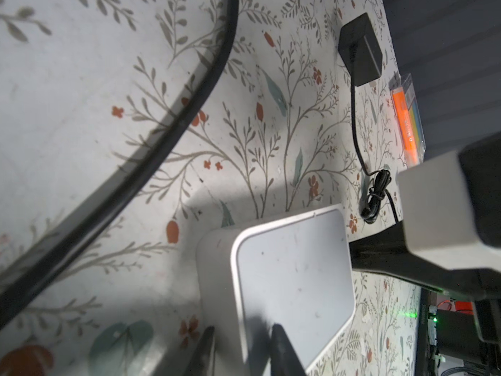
Question: Suppose the gripper picks items starting from the bottom of the frame and working up. Which of the switch near 293,276 or the black adapter near 361,50 does it pick first?
Answer: The switch

Question: A laser rangefinder at the camera fires one pulse that strikes both the switch near 293,276 and the black adapter near 361,50. Does the reflection off the switch near 293,276 come back later?
Answer: No

Question: Which way should the camera turn, right or left, for the black adapter near 361,50 to leave the frame before whatever is at the centre of the current view does?
Answer: Left

Question: Discarding the one that sits lower in the picture, which of the black adapter near 361,50 or the switch near 293,276 is kept?
Answer: The black adapter

